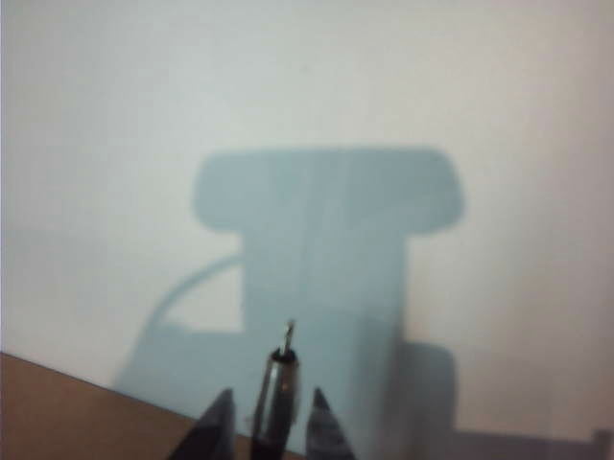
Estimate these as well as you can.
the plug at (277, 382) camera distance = 9.2 cm.
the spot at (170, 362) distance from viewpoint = 16.9 cm.
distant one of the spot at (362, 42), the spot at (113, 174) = The spot at (113, 174).
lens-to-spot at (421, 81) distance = 12.5 cm.
